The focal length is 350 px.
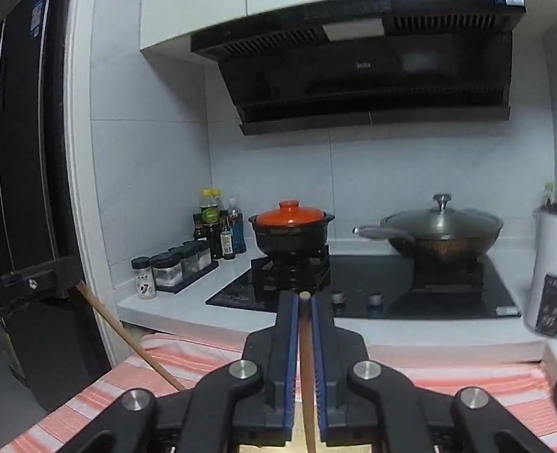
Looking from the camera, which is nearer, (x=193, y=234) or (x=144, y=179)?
(x=144, y=179)

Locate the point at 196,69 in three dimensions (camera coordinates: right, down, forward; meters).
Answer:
(-0.325, -0.596, 1.212)

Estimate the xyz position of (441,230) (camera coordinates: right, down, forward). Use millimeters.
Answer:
(371, 12, 730)

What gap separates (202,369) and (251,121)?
81.1 cm

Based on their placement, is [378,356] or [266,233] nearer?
[378,356]

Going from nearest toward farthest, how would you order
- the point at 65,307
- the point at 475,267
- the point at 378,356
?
the point at 378,356 < the point at 475,267 < the point at 65,307

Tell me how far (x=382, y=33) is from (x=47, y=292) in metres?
0.947

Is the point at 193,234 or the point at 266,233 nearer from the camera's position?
the point at 266,233

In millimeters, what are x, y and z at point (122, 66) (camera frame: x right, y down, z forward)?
(-468, -459, 868)

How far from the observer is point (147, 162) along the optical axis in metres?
1.008

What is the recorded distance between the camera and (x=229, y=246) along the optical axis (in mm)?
1248

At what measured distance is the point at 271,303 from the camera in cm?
83.9

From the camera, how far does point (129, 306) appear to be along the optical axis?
871 mm

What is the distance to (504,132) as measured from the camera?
3.035 feet

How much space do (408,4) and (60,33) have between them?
895 mm

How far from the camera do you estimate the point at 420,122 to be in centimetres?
103.2

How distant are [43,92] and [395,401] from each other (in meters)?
1.042

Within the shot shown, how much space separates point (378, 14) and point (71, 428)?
42.38 inches

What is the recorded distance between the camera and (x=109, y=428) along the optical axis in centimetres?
5.6

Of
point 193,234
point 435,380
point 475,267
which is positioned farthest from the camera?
point 193,234

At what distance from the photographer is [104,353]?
2.837ft

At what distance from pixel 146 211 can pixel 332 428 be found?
3.397 feet

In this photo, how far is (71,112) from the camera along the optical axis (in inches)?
28.53
